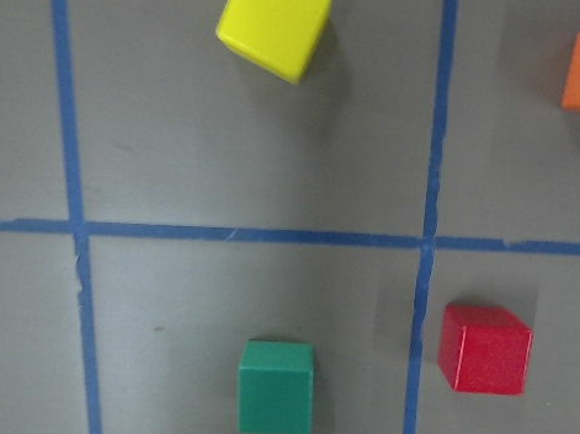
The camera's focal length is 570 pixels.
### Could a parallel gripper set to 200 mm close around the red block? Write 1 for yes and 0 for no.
1

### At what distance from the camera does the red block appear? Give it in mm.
414 mm

